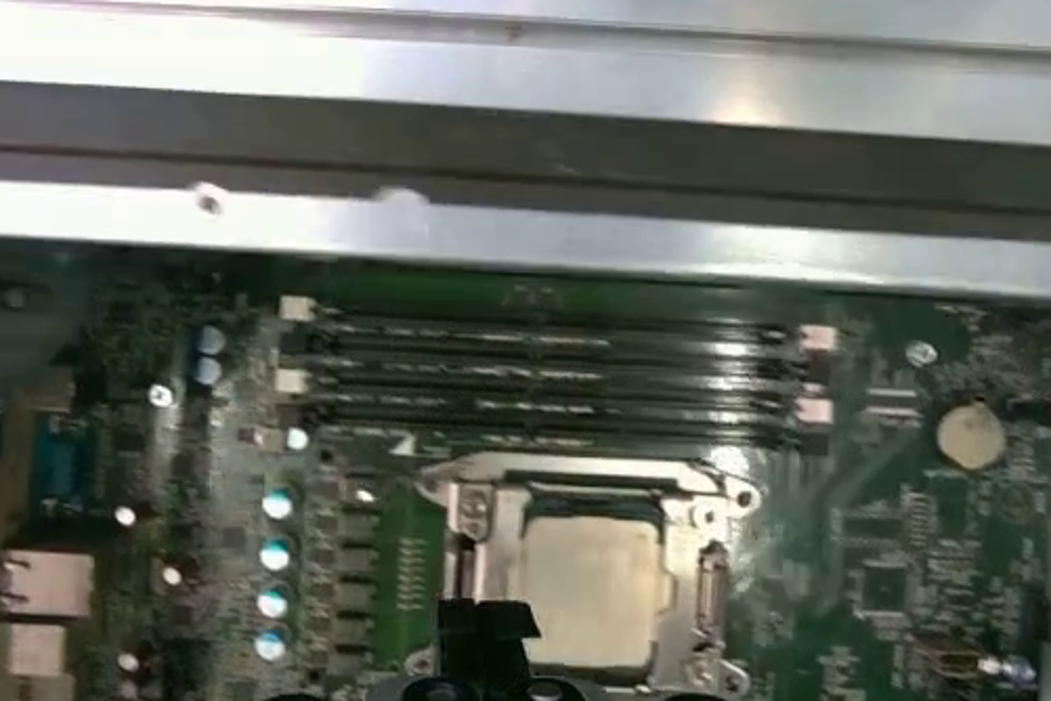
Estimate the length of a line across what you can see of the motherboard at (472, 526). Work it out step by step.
Physical span ≈ 30.9 cm
Opposite edges: (31, 508), (1045, 550)
Apparent span = sqrt((1045 - 31)^2 + (550 - 508)^2) = 1015 px
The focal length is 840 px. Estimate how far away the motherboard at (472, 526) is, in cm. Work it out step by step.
Distance = focal length * physical span / apparent span = 840 * 30.9 / 1015 = 25.6 cm
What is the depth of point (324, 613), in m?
0.25
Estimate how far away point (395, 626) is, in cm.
25.2
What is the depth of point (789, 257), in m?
0.10
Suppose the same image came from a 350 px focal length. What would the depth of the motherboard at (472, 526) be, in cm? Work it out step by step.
Distance = focal length * physical span / apparent span = 350 * 30.9 / 1015 = 10.7 cm
